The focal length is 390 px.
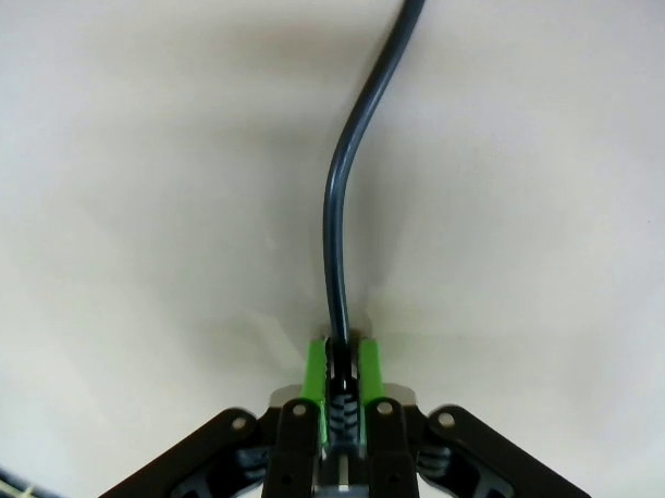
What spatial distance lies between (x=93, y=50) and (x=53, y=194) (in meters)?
0.062

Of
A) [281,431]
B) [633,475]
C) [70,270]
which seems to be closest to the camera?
[281,431]

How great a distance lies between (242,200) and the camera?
0.136m

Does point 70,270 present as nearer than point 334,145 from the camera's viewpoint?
No

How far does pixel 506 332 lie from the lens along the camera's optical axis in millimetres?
155

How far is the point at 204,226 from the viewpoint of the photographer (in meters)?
0.140

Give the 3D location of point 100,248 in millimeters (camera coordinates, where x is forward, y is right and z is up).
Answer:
(144, -96, 1)

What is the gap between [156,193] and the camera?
13.5 cm

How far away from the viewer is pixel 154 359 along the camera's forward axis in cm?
16.5

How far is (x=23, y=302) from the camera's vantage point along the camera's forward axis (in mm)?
157

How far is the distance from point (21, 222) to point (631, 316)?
294 mm

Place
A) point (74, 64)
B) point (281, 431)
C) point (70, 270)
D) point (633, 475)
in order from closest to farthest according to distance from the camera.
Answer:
point (281, 431) → point (74, 64) → point (70, 270) → point (633, 475)

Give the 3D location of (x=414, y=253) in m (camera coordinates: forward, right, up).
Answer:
(0.142, 0.030, -0.002)

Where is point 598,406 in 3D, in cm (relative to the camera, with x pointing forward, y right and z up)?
(17.5, 15.1, -8.8)

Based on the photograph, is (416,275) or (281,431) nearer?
(281,431)

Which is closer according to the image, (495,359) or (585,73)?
(585,73)

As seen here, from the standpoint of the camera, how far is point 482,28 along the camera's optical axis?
0.111m

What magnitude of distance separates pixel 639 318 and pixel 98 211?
25.2cm

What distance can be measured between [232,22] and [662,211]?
0.623ft

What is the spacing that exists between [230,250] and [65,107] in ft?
0.293

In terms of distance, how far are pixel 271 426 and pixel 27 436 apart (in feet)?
0.811

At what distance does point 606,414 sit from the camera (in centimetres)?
17.9

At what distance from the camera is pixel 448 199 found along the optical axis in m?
0.134
